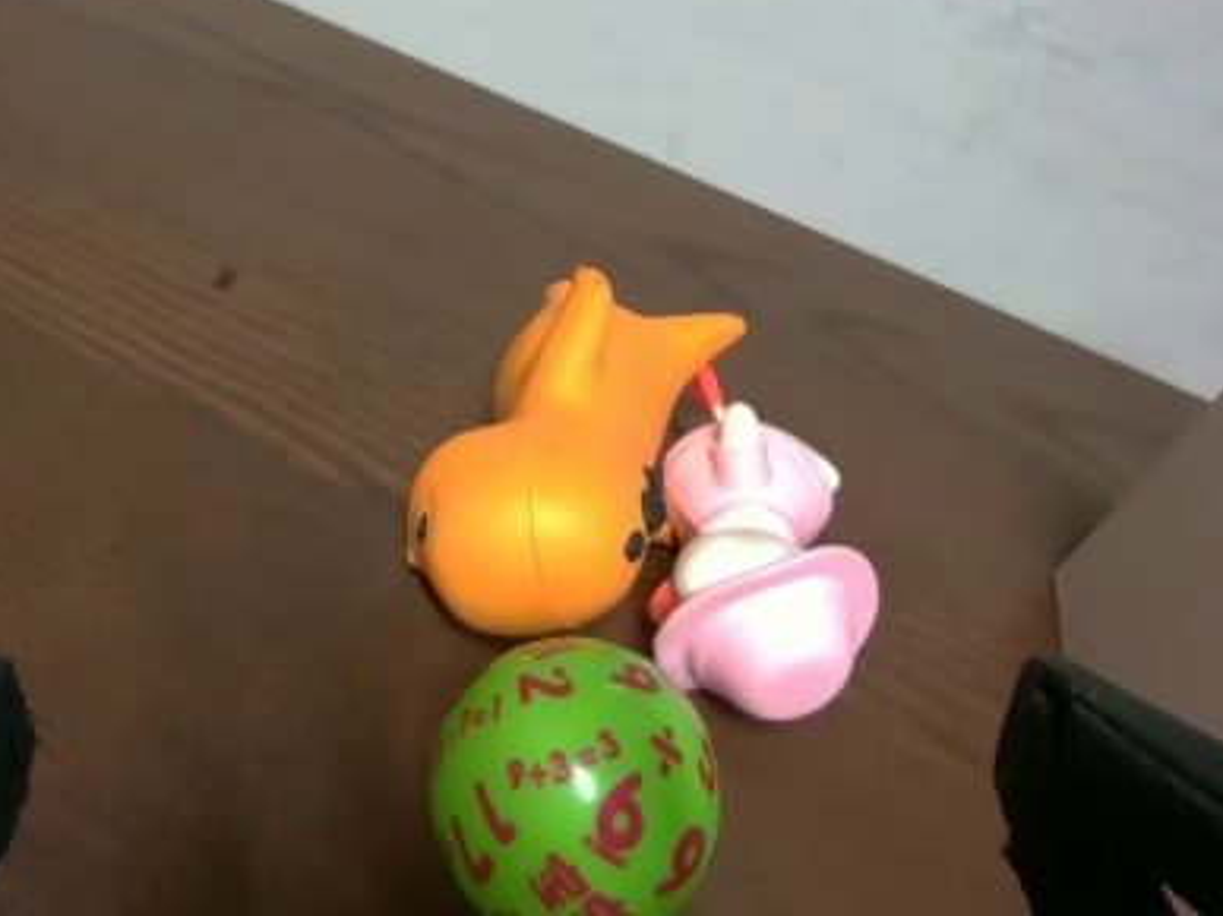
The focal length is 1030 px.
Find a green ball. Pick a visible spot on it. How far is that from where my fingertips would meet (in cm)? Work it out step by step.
Where the fingertips would meet: pixel (489, 714), depth ≈ 9.5 cm
Green ball: pixel (576, 803), depth ≈ 21.1 cm
Ahead = object depth - fingertip depth = 21.1 - 9.5 = 11.6 cm
Right of the fingertips ≈ 1.7 cm
Down from the fingertips ≈ 6.0 cm
Straight-line distance = √(ahead² + right² + down²) = √(11.6² + 1.7² + 6.0²) = 13.2 cm
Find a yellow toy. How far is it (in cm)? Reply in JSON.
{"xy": [535, 519], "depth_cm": 27.5}
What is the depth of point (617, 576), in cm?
28.2
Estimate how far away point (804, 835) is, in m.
0.286
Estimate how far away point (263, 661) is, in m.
0.279
